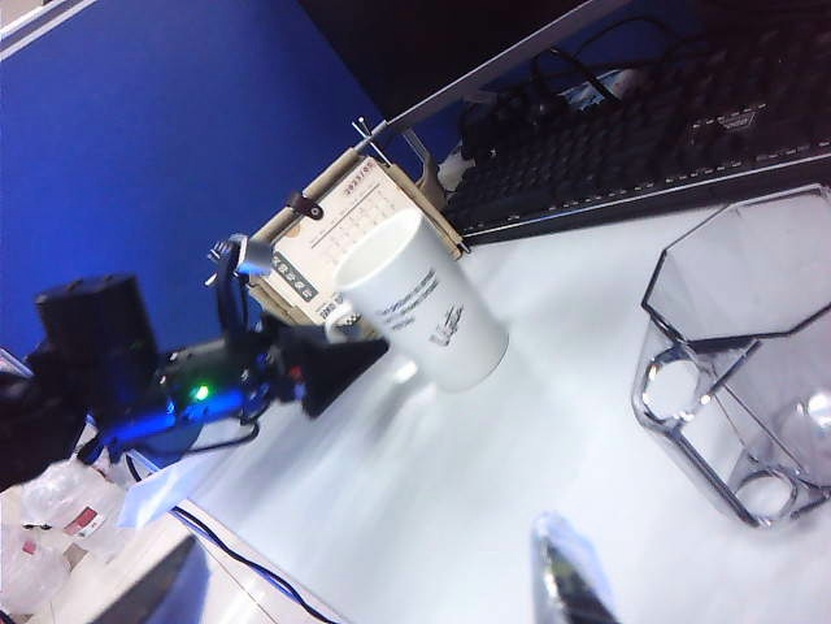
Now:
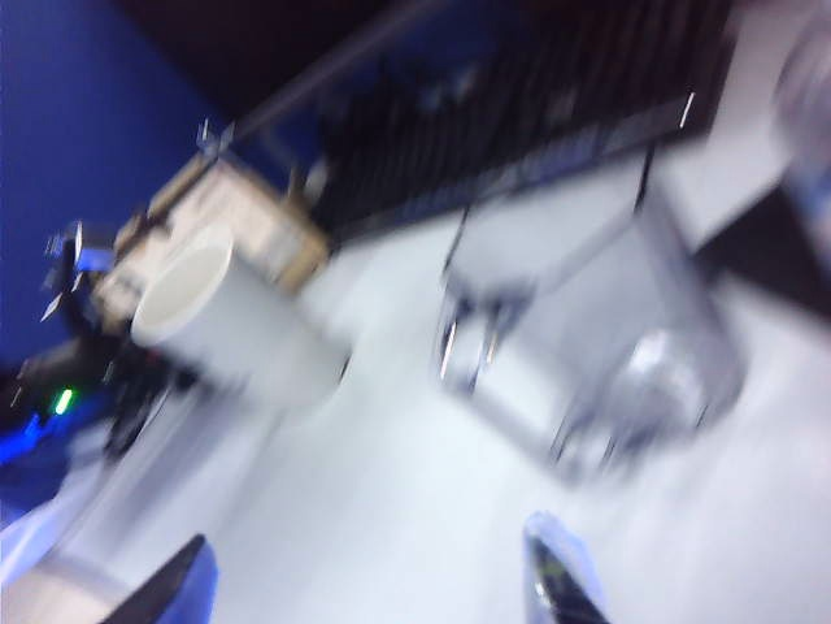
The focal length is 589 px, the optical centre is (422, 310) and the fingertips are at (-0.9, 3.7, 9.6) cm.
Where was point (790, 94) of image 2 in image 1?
out of view
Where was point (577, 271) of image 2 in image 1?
[801, 328]
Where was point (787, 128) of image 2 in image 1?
out of view
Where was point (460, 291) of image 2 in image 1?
[667, 335]
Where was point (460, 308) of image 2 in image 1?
[663, 349]
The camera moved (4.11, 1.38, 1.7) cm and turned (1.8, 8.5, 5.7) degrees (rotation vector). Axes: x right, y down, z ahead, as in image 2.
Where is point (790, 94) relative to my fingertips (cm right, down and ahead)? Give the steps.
Same point in image 1: out of view, so can't triangulate
Depth by eye ≈ 18.2 cm
Right of the camera = (x − centre x) × depth ÷ focal length = (790 − 422) × 18.2 ÷ 589 = 11.4 cm
Down from the camera = (y − centre y) × depth ÷ focal length = (94 − 310) × 18.2 ÷ 589 = -6.7 cm
Offset = (right, down, depth) − fingertips = (11.4, -6.7, 18.2) − (-0.9, 3.7, 9.6) = (12.3, -10.4, 8.6) cm
Between the fingers? no
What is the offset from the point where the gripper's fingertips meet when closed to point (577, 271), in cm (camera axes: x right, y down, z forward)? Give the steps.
Same point in image 1: (801, 328)
Lens distortion: small
Without the rotation = (801, 328) rotated by (-1.8, -8.5, -5.7) degrees = (688, 314)
Disparity in x = 688 − 577 = 111 px
Pixels from centre = 688 − 422 = 266 px
Depth = (focal length × move right − pixels from centre × move ahead) ÷ disparity = (589 × 4.11 − 266 × 1.7) ÷ 111 = (2420.79 − 452.2) ÷ 111 = 1968.59 ÷ 111 = 17.7 cm
Right of the camera = (x − centre x) × depth ÷ focal length = (577 − 422) × 17.7 ÷ 589 = 4.7 cm
Down from the camera = (y − centre y) × depth ÷ focal length = (271 − 310) × 17.7 ÷ 589 = -1.2 cm
Offset = (right, down, depth) − fingertips = (4.7, -1.2, 17.7) − (-0.9, 3.7, 9.6) = (5.6, -4.9, 8.1) cm
Between the fingers? no
